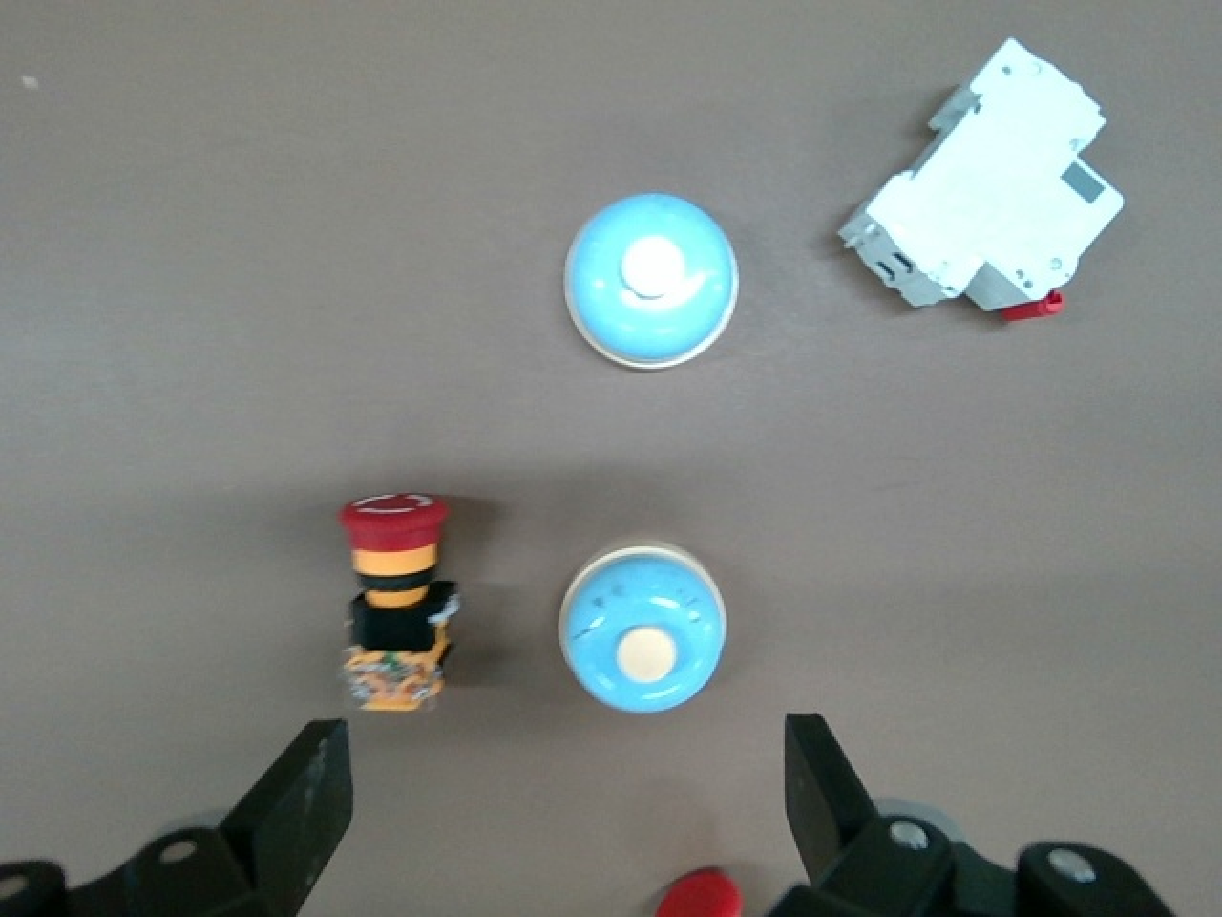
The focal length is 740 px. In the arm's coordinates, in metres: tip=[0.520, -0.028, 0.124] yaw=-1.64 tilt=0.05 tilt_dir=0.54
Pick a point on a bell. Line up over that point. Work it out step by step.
Bell: pixel (646, 631)
Where the gripper would land: (590, 606)
Error right in the picture: about 0.020 m
Error up in the picture: about -0.007 m
Picture right, in the arm's axes = (cos(yaw), sin(yaw)) = (cos(-1.64), sin(-1.64)) = (-0.069, -0.998)
Picture up, in the arm's axes = (-sin(yaw), cos(yaw)) = (0.998, -0.069)
Move = error right * picture right + error up * picture up = 0.020 * (-0.069, -0.998) + (-0.007) * (0.998, -0.069) = (-0.008, -0.019) m
Goal = tip + move = (0.520, -0.028) + (-0.008, -0.019) = (0.512, -0.047) m
Length of the move = sqrt((-0.008)^2 + (-0.019)^2) = 0.021 m
Already lined up (within 0.02 m)? 0.021 >= 0.02, so no
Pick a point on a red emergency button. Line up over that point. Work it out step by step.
Red emergency button: pixel (398, 604)
Where the gripper would land: (590, 606)
Error right in the picture: about -0.071 m
Error up in the picture: about 0.000 m
Picture right, in the arm's axes = (cos(yaw), sin(yaw)) = (cos(-1.64), sin(-1.64)) = (-0.069, -0.998)
Picture up, in the arm's axes = (-sin(yaw), cos(yaw)) = (0.998, -0.069)
Move = error right * picture right + error up * picture up = -0.071 * (-0.069, -0.998) + 0.000 * (0.998, -0.069) = (0.005, 0.071) m
Goal = tip + move = (0.520, -0.028) + (0.005, 0.071) = (0.525, 0.043) m
Length of the move = sqrt(0.005^2 + 0.071^2) = 0.071 m
Already lined up (within 0.02 m)? 0.071 >= 0.02, so no
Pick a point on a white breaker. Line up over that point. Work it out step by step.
White breaker: pixel (984, 180)
Where the gripper would land: (590, 606)
Error right in the picture: about 0.135 m
Error up in the picture: about 0.146 m
Picture right, in the arm's axes = (cos(yaw), sin(yaw)) = (cos(-1.64), sin(-1.64)) = (-0.069, -0.998)
Picture up, in the arm's axes = (-sin(yaw), cos(yaw)) = (0.998, -0.069)
Move = error right * picture right + error up * picture up = 0.135 * (-0.069, -0.998) + 0.146 * (0.998, -0.069) = (0.136, -0.145) m
Goal = tip + move = (0.520, -0.028) + (0.136, -0.145) = (0.656, -0.173) m
Length of the move = sqrt(0.136^2 + (-0.145)^2) = 0.199 m
Already lined up (within 0.02 m)? 0.199 >= 0.02, so no
